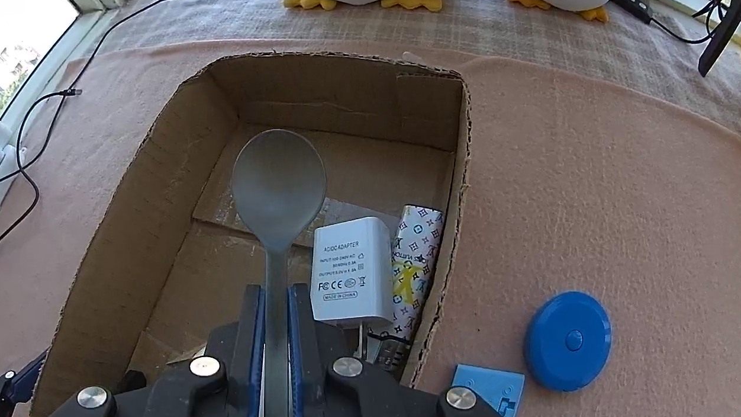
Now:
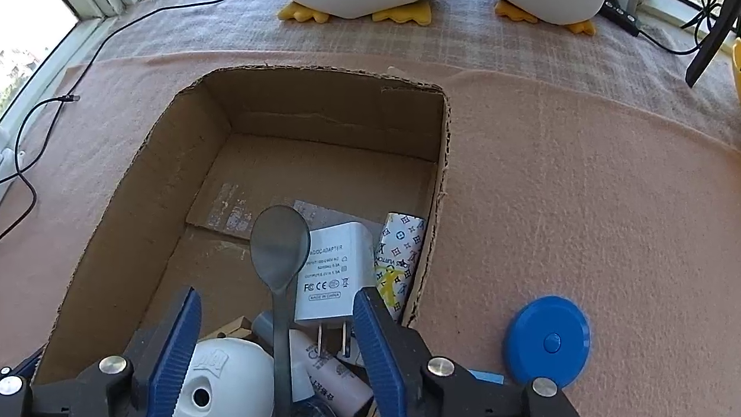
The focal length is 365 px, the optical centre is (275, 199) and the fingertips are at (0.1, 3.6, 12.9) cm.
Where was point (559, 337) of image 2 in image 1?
[581, 334]
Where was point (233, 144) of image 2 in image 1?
[241, 135]
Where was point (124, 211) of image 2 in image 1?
[129, 207]
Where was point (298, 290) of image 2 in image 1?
[312, 289]
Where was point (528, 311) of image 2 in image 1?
[549, 307]
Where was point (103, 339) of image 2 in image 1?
[110, 340]
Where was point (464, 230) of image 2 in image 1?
[483, 222]
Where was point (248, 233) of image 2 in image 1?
[258, 228]
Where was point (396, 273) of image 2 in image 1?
[414, 269]
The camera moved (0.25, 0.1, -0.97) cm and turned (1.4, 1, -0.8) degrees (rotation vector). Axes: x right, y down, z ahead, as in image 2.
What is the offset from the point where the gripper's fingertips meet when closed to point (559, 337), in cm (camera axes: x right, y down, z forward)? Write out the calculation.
Same point in image 1: (581, 334)
Lens distortion: too large to triangulate
Depth by eye ≈ 12.5 cm
Right of the camera ≈ 13.5 cm
Down from the camera ≈ 6.6 cm
From the fingertips = (right, down, depth) − fingertips = (13.5, 6.6, 12.5) − (0.1, 3.6, 12.9) = (13.4, 3.0, -0.4) cm
Between the fingers? no
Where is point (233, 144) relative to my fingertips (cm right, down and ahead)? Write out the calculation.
Same point in image 1: (241, 135)
Lens distortion: small
With the camera's turn undone = (241, 135) rotated by (-1.4, -1, 0.8) degrees = (236, 144)
Shift in x = 236 − 233 = 3 px, too small to triangulate
Depth by eye ≈ 26.7 cm
Right of the camera = (x − centre x) × depth ÷ focal length = (233 − 275) × 26.7 ÷ 365 = -3.1 cm
Down from the camera = (y − centre y) × depth ÷ focal length = (144 − 199) × 26.7 ÷ 365 = -4.0 cm
From the fingertips = (right, down, depth) − fingertips = (-3.1, -4.0, 26.7) − (0.1, 3.6, 12.9) = (-3.2, -7.6, 13.8) cm
Between the fingers? no
